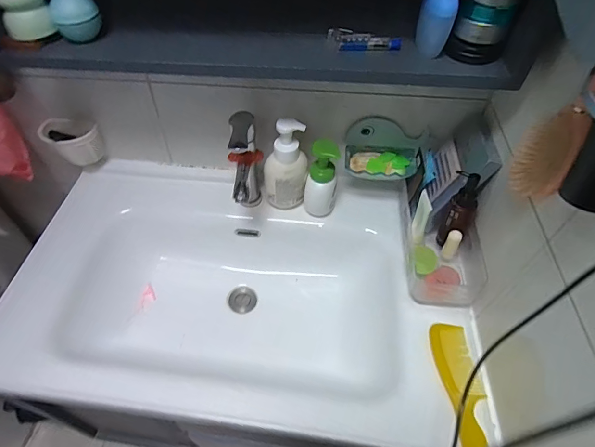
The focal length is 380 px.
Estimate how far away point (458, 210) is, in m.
0.598
